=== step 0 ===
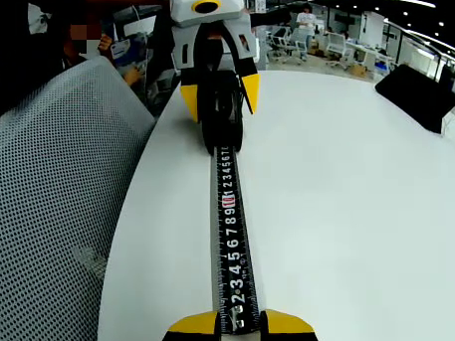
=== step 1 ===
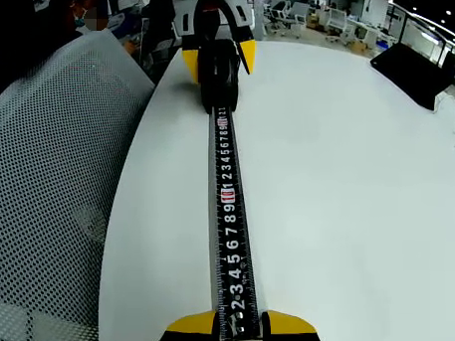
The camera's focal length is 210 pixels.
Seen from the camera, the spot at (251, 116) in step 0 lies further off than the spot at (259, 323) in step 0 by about 8.6 in.
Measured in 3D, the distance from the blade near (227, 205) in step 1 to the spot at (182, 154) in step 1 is 3.2 in.
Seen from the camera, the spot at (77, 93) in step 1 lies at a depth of 8.3 in.
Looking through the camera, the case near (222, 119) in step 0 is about 8.9 in away.
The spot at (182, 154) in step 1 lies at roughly 8.4 in from the camera.
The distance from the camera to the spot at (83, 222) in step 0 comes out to 7.1 in.
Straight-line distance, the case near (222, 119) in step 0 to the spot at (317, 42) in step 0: 185.7 in.
